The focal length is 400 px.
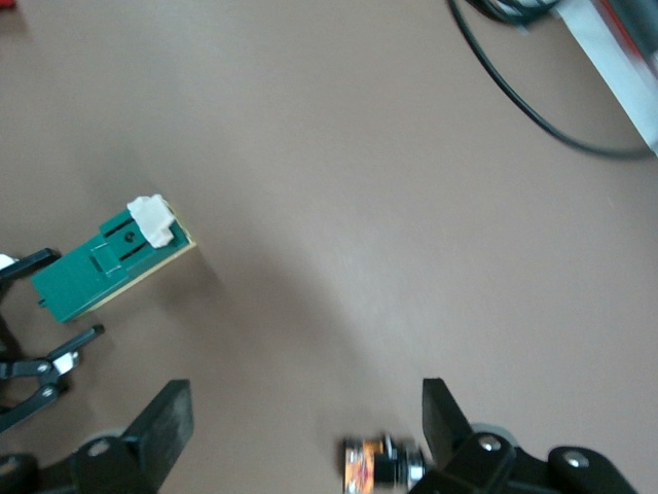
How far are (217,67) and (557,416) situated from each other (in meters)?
0.440

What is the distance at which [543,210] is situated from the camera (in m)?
0.366

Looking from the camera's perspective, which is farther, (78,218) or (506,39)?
(506,39)

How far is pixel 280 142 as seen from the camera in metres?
0.357

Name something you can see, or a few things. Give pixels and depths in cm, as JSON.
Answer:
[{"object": "switch", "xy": [108, 262], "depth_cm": 31.4}]

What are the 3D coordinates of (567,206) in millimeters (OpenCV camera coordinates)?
(219, -39, 367)

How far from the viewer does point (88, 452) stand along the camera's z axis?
0.102 metres

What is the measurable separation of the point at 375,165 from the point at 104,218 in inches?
9.62

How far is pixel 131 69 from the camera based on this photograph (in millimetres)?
354

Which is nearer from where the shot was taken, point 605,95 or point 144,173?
point 144,173

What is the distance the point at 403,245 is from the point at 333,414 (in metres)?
0.160

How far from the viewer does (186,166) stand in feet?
1.154

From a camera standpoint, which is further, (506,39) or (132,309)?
(506,39)

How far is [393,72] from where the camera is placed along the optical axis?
36.6 centimetres

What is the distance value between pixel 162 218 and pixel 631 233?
411 mm

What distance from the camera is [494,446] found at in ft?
0.336

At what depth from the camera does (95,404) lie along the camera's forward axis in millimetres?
338

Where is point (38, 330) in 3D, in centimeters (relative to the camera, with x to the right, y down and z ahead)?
(-25.2, 7.1, 33.9)
